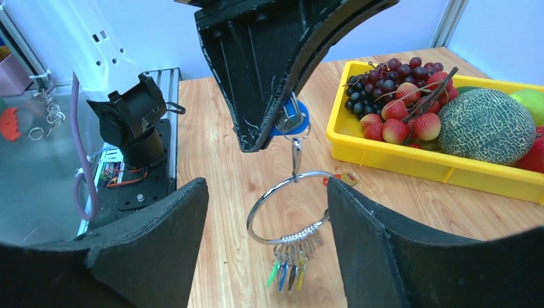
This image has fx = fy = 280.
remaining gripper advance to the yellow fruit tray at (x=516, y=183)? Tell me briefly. About 5.0 inches.
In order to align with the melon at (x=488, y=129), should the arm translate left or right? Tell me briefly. The melon at (x=488, y=129)? right.
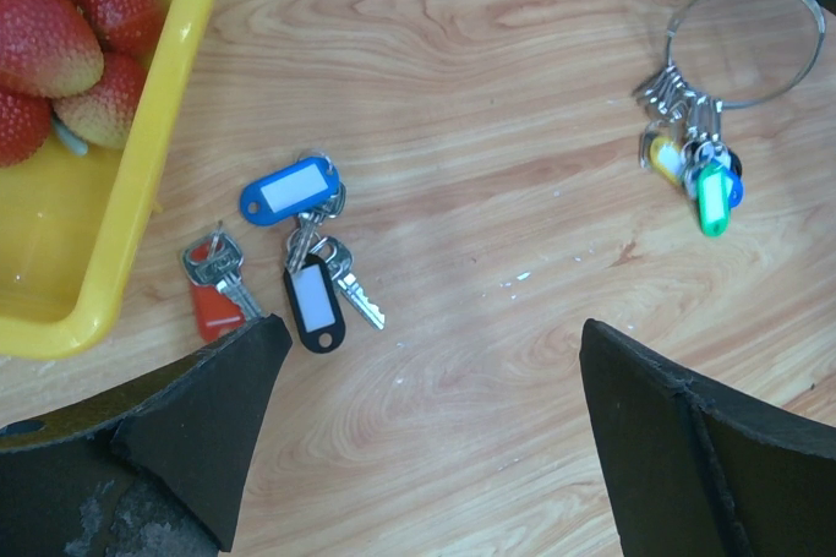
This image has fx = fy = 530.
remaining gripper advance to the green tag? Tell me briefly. About 6.7 inches.
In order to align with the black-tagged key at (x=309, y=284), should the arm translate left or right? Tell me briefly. The black-tagged key at (x=309, y=284)? left.
